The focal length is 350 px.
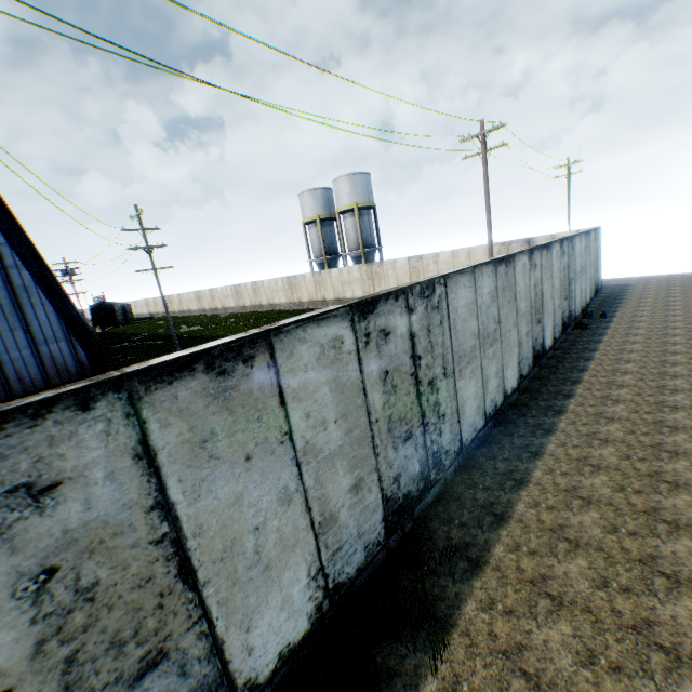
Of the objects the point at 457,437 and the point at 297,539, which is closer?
the point at 297,539

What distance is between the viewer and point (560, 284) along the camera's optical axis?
12172mm

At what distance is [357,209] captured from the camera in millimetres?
35812

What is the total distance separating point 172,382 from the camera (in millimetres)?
2678

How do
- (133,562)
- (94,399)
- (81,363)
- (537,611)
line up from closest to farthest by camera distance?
(94,399) < (133,562) < (537,611) < (81,363)

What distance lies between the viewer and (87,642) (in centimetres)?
234

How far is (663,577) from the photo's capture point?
417cm

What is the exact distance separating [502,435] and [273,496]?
603 centimetres

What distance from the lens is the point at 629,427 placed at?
7184 millimetres

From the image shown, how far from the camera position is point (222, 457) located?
9.87 feet

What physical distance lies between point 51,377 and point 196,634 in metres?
17.7

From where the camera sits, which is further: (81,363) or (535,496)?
(81,363)

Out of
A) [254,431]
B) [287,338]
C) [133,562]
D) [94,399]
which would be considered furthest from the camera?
[287,338]

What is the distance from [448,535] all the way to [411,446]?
1.50 meters

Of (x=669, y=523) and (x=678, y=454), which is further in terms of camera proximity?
(x=678, y=454)

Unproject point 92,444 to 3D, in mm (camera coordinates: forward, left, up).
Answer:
(2316, 1697, -662)

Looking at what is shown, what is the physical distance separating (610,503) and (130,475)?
6.54m

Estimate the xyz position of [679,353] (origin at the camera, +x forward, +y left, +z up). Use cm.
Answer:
(1032, -995, -21)

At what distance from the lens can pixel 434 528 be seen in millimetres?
5500

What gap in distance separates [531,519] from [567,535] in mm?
492

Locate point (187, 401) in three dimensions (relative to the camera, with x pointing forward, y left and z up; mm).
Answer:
(2770, 1268, -446)

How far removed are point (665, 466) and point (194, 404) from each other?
7583 mm

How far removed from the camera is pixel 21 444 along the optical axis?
6.75 ft
